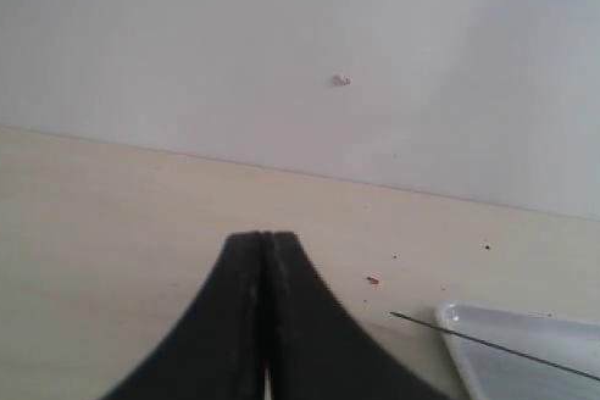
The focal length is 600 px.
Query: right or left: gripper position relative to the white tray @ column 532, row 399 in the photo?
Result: left
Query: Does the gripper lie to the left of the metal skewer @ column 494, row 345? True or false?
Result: true
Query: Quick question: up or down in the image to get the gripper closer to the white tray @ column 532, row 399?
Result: down
